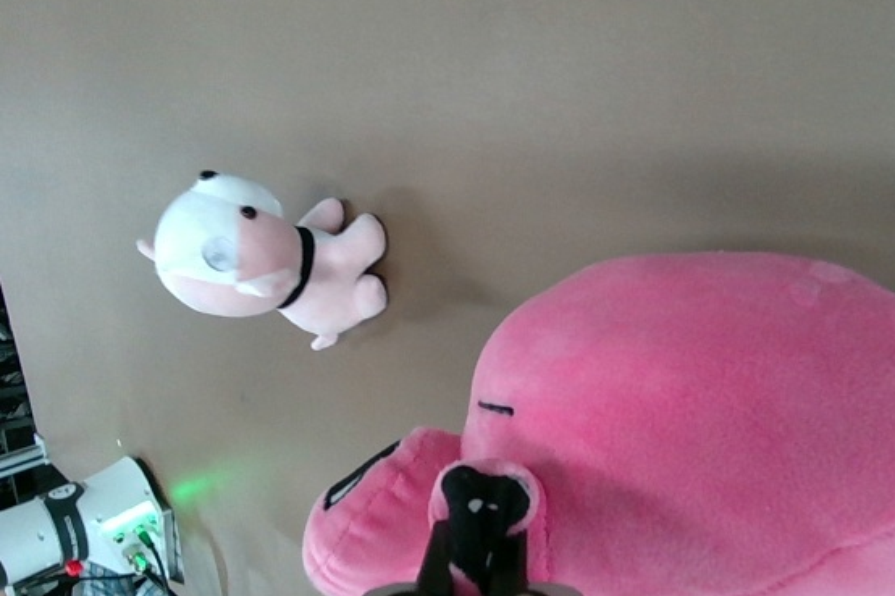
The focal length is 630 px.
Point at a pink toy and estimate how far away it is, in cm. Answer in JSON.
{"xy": [228, 252], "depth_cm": 45.3}
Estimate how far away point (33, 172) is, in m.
1.120
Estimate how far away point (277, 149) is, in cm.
63.3
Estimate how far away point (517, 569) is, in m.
0.134
